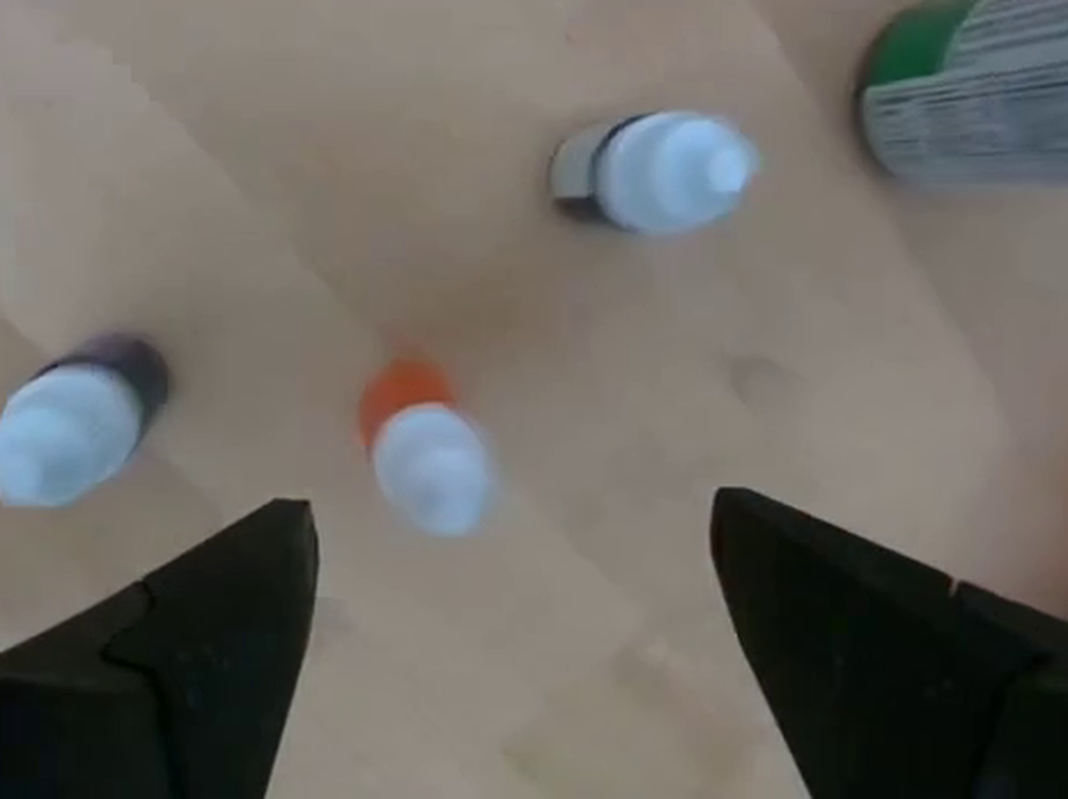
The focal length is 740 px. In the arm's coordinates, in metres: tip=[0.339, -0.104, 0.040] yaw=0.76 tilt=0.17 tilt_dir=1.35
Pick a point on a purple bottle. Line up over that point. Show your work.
Purple bottle: at (74, 421)
Where the gripper would land: (466, 418)
Gap right in the picture ≈ -0.065 m
Gap up in the picture ≈ 0.013 m
Picture right, in the arm's axes = (cos(yaw), sin(yaw)) = (cos(0.76), sin(0.76)) = (0.725, 0.689)
Picture up, in the arm's axes = (-sin(yaw), cos(yaw)) = (-0.689, 0.725)
Move = gap right × picture right + gap up × picture up = -0.065 × (0.725, 0.689) + 0.013 × (-0.689, 0.725) = (-0.056, -0.035) m
Goal = tip + move = (0.339, -0.104) + (-0.056, -0.035) = (0.283, -0.139) m
Length of the move = √((-0.056)² + (-0.035)²) = 0.066 m
Lined up before moving (within 0.02 m)? 0.066 ≥ 0.02, so no
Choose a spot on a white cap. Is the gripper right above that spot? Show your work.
White cap: at (426, 451)
Where the gripper would land: (466, 418)
Gap right in the picture ≈ -0.014 m
Gap up in the picture ≈ 0.007 m, ignoring height (the point only appears below the landing spot because of the viewpoint)
Picture right, in the arm's axes = (cos(yaw), sin(yaw)) = (cos(0.76), sin(0.76)) = (0.725, 0.689)
Picture up, in the arm's axes = (-sin(yaw), cos(yaw)) = (-0.689, 0.725)
Move = gap right × picture right + gap up × picture up = -0.014 × (0.725, 0.689) + 0.007 × (-0.689, 0.725) = (-0.015, -0.005) m
Goal = tip + move = (0.339, -0.104) + (-0.015, -0.005) = (0.324, -0.109) m
Length of the move = √((-0.015)² + (-0.005)²) = 0.016 m
Lined up (within 0.02 m)? 0.016 < 0.02, so yes
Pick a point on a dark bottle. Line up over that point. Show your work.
Dark bottle: at (651, 173)
Where the gripper would land: (466, 418)
Gap right in the picture ≈ 0.019 m
Gap up in the picture ≈ 0.048 m
Picture right, in the arm's axes = (cos(yaw), sin(yaw)) = (cos(0.76), sin(0.76)) = (0.725, 0.689)
Picture up, in the arm's axes = (-sin(yaw), cos(yaw)) = (-0.689, 0.725)
Move = gap right × picture right + gap up × picture up = 0.019 × (0.725, 0.689) + 0.048 × (-0.689, 0.725) = (-0.019, 0.048) m
Goal = tip + move = (0.339, -0.104) + (-0.019, 0.048) = (0.320, -0.056) m
Length of the move = √((-0.019)² + 0.048²) = 0.052 m
Lined up before moving (within 0.02 m)? 0.052 ≥ 0.02, so no
